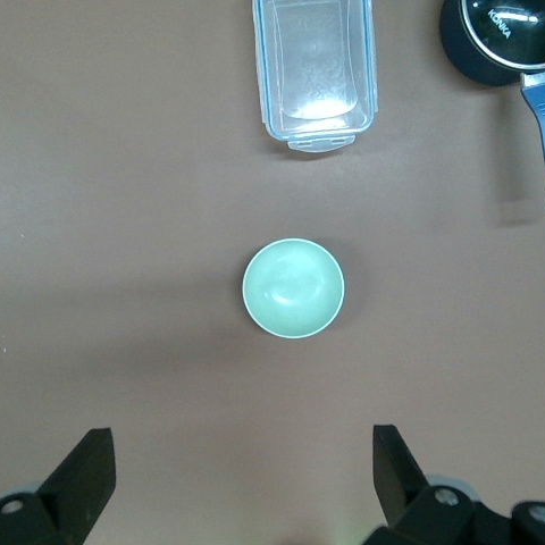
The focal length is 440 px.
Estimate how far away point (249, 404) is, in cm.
65.8
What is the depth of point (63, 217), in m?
0.623
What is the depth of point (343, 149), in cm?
59.7
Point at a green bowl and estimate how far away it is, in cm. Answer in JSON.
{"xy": [294, 288], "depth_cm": 62.3}
